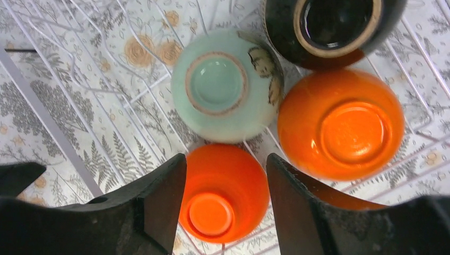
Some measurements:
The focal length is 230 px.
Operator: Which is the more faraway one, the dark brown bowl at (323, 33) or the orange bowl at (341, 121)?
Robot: The orange bowl
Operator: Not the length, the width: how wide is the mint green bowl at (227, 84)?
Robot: 0.104 metres
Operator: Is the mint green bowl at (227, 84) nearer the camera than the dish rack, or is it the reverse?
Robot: The mint green bowl
